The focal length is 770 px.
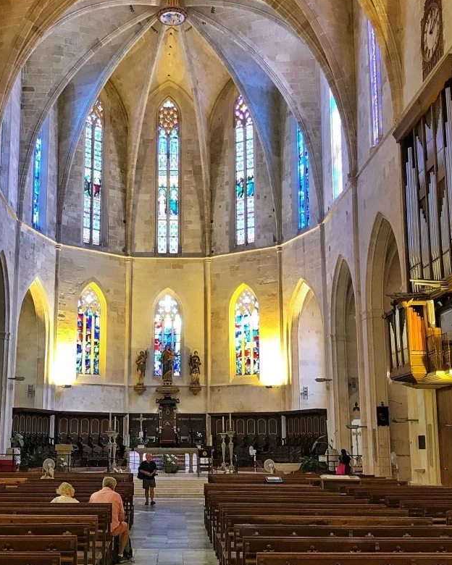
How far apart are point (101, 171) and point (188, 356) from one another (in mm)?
9450

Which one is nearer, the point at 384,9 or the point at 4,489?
the point at 4,489

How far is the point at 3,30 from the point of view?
2437cm

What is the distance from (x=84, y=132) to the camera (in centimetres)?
3424

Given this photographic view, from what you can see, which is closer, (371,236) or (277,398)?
(371,236)

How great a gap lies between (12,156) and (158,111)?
10.3m

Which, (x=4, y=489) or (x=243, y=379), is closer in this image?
(x=4, y=489)

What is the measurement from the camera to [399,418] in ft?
75.5

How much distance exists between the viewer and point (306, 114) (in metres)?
29.7

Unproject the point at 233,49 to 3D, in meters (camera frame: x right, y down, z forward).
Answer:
(0.31, -9.87, 33.04)

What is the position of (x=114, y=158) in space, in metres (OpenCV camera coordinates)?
(-5.21, -5.81, 36.03)

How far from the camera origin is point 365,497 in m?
12.3

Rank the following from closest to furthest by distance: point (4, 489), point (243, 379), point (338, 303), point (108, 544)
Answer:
point (108, 544) < point (4, 489) < point (338, 303) < point (243, 379)

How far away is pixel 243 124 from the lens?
35671 mm

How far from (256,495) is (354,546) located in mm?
5418

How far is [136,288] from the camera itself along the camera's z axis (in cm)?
3549

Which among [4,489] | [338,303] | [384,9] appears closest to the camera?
[4,489]

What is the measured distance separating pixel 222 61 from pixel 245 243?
26.1 ft

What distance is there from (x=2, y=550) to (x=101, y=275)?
94.1 feet

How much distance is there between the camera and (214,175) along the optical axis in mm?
36522

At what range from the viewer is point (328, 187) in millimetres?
29048

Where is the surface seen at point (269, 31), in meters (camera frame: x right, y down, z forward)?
(1.68, -9.73, 30.35)

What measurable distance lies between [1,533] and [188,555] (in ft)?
17.1
